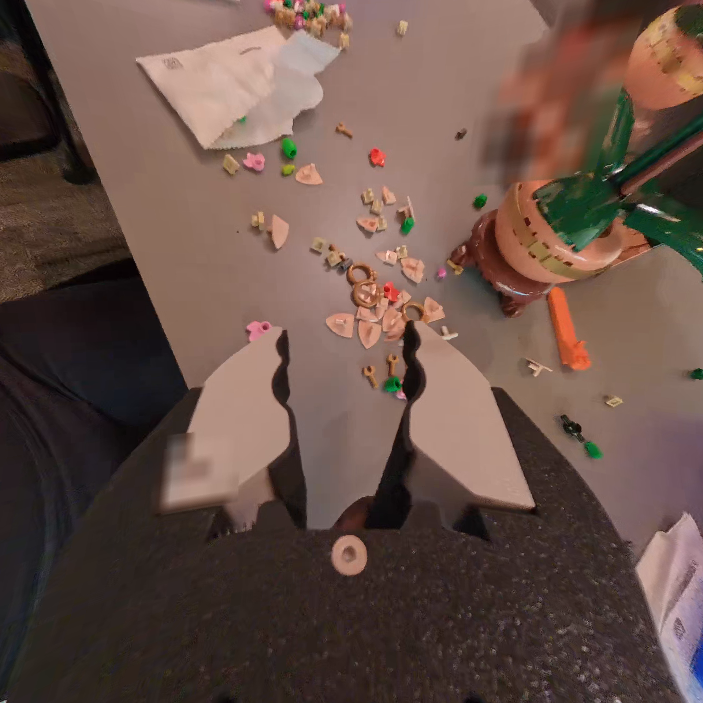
**What's the depth to the pot at (532, 243)?**
18.0 cm

**What's the depth to point (18, 231)?**
77.7 cm

**What's the depth to point (169, 103)?**
20.1 cm

**What's the depth to point (407, 77)?**
28.3 cm

**What's the depth to point (100, 55)?**
19.6 cm

**What's the depth to point (33, 116)?**
22.6 cm

**Tell me how far into the scene point (371, 445) sits, measured from the camera.**
17.8 cm

**How far off is point (603, 287) from whoever took this picture?**
28.4 cm

